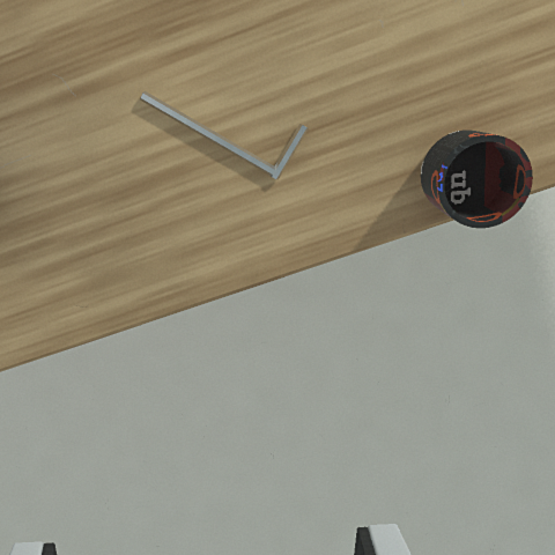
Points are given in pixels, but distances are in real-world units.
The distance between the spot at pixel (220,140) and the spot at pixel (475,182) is 9.8 centimeters.
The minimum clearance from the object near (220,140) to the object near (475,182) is 4.6 centimeters.
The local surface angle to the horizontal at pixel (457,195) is 0 deg.
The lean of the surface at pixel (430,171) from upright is 1 deg.
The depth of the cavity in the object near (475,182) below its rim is 1.9 centimeters.
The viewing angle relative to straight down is 16 deg.
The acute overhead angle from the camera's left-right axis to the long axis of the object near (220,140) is 31 deg.
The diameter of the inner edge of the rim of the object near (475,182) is 2.8 centimeters.
